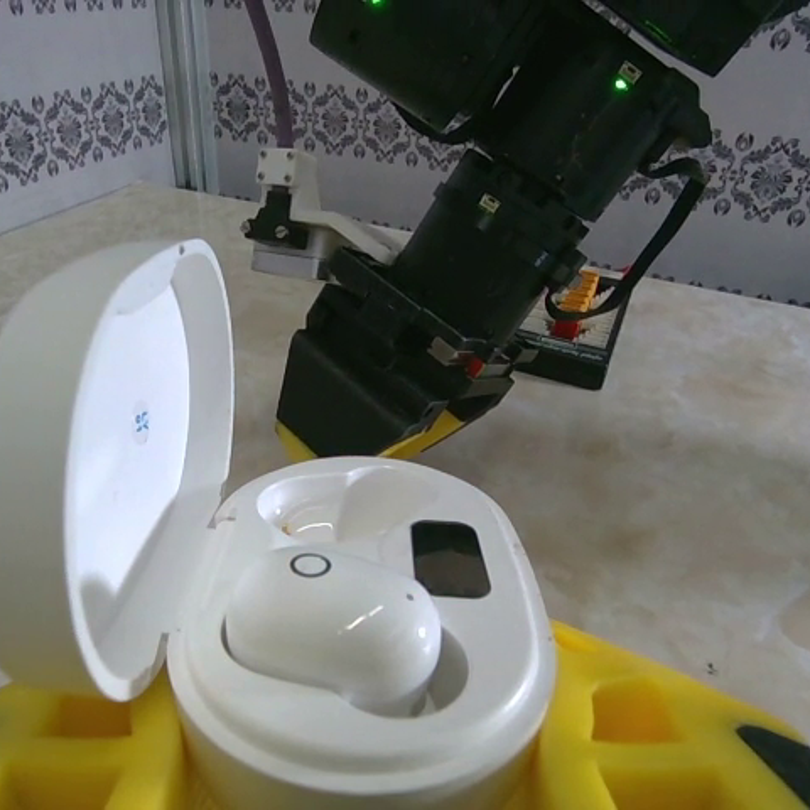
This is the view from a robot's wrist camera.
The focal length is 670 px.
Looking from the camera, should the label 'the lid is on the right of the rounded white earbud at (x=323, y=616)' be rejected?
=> yes
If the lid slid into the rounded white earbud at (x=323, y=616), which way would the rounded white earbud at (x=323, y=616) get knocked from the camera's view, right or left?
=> right
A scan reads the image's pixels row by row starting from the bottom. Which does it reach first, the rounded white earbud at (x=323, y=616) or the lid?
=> the rounded white earbud
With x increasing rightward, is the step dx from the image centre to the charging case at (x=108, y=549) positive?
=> no
